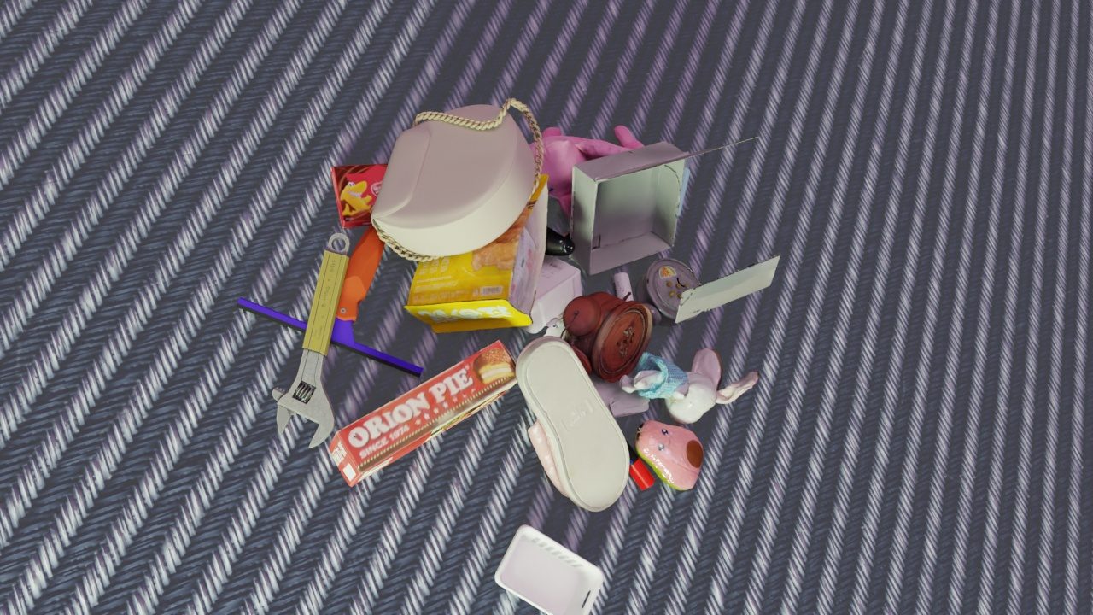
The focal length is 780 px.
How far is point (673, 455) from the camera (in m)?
1.08
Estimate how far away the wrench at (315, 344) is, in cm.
99.0
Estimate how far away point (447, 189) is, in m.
0.98
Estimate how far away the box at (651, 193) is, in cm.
106.1
